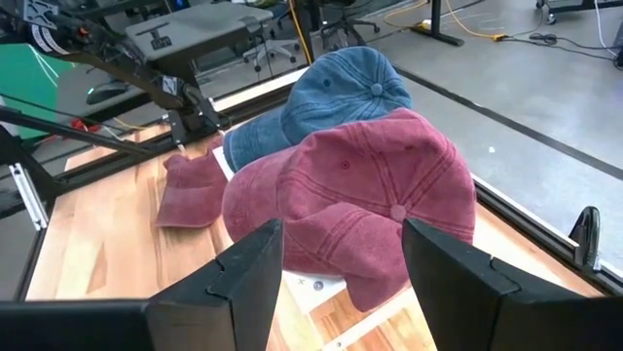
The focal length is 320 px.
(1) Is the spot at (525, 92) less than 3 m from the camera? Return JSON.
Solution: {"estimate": true}
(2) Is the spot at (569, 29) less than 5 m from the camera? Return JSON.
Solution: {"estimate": true}
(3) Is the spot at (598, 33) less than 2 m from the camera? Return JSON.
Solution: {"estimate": false}
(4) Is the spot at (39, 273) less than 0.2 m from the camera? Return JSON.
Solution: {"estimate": false}
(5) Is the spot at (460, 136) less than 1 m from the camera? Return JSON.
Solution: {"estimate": false}
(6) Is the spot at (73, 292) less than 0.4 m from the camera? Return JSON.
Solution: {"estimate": false}
